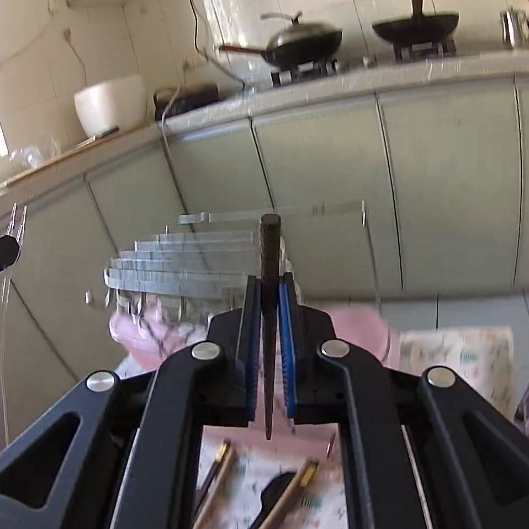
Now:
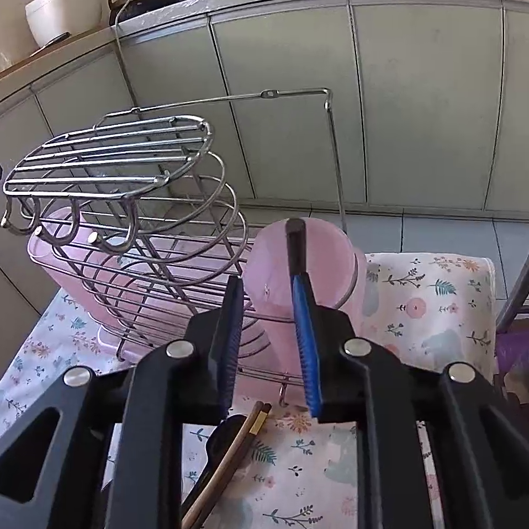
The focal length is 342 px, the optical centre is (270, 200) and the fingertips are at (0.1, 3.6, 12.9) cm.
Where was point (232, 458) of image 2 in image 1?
[283, 505]
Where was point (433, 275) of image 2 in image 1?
[458, 347]
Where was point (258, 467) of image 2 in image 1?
[306, 512]
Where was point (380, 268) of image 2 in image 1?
[412, 344]
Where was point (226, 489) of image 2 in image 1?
out of view
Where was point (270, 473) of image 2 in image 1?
[316, 517]
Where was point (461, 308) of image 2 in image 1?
[482, 372]
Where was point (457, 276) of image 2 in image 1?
[479, 345]
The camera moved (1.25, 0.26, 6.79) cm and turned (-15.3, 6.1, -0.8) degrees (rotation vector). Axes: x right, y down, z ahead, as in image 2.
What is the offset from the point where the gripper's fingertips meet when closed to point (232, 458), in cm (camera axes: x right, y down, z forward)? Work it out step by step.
Same point in image 1: (283, 505)
Lens distortion: too large to triangulate
Depth by eye ≈ 21.8 cm
Right of the camera ≈ -3.1 cm
Down from the camera ≈ 21.0 cm
Offset = (right, down, depth) - fingertips = (-3.1, 21.0, 21.8) - (0.1, 3.6, 12.9) = (-3.2, 17.4, 8.9) cm
If I closed now, would that point be between the fingertips? no
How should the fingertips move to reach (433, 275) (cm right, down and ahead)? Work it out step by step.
Same point in image 1: (458, 347)
Lens distortion: too large to triangulate
Depth by eye ≈ 31.7 cm
Right of the camera ≈ 16.8 cm
Down from the camera ≈ 7.8 cm
Offset = (right, down, depth) - fingertips = (16.8, 7.8, 31.7) - (0.1, 3.6, 12.9) = (16.7, 4.2, 18.8) cm
If I closed now, would that point be between the fingertips? no
